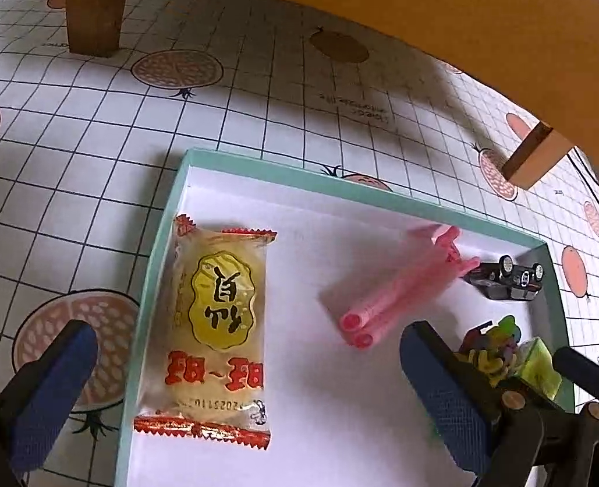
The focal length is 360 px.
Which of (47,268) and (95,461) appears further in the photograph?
(47,268)

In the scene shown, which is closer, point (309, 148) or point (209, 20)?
point (309, 148)

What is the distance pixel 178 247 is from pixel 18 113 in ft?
0.543

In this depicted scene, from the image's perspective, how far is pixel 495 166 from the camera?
13.59 inches

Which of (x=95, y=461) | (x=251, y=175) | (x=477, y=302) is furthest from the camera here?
(x=477, y=302)

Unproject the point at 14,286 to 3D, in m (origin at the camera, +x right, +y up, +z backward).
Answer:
(-0.143, -0.025, -0.139)

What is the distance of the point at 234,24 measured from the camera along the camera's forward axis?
306 millimetres

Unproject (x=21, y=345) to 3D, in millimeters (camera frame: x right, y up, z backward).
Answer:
(-131, -53, -129)

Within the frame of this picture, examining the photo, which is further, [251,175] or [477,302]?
[477,302]

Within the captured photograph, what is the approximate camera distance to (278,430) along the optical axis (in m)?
0.155

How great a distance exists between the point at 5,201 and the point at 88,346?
0.135 meters

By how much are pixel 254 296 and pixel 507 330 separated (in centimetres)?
15.3

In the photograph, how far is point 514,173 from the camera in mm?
330

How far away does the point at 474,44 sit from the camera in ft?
0.353

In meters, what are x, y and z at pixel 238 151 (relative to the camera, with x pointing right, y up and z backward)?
(-0.039, 0.060, -0.227)

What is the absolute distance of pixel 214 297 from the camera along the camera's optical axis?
14.6 cm

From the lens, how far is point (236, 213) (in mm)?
202

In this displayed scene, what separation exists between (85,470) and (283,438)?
0.095 m

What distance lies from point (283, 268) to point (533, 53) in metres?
0.163

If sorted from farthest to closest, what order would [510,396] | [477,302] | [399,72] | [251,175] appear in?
[399,72]
[477,302]
[251,175]
[510,396]

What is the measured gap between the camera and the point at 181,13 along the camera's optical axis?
0.290m

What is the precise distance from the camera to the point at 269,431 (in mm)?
142

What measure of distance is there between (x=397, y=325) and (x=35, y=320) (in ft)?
0.654
